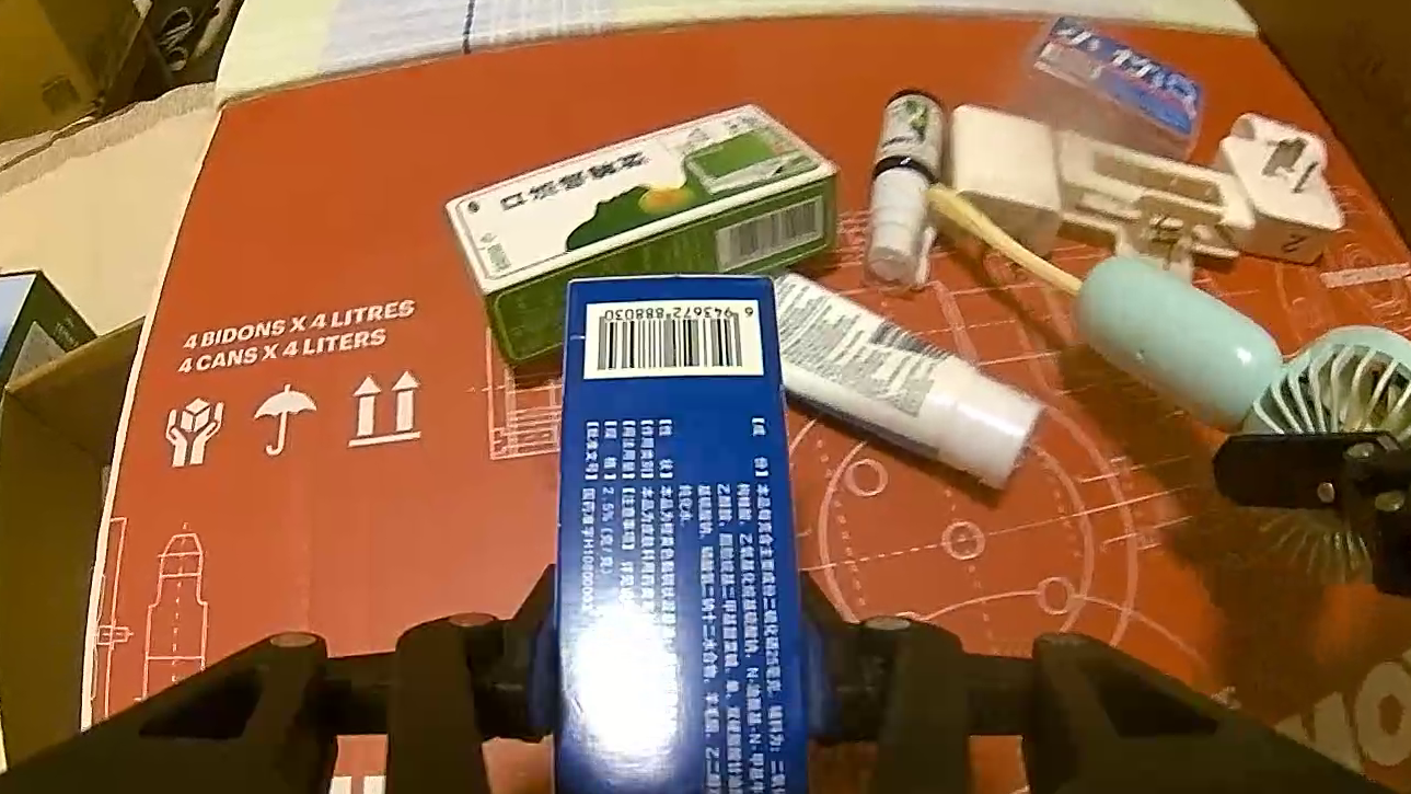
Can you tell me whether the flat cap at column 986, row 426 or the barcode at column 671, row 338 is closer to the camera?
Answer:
barcode
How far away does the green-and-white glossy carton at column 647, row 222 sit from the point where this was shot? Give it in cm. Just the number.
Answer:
23.4
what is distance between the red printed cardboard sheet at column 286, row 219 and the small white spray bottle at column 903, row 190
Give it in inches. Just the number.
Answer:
9.2
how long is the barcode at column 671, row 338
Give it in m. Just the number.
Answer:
0.030
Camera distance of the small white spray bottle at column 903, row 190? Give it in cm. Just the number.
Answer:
26.9
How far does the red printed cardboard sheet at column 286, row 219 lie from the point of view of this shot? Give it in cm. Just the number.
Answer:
29.4
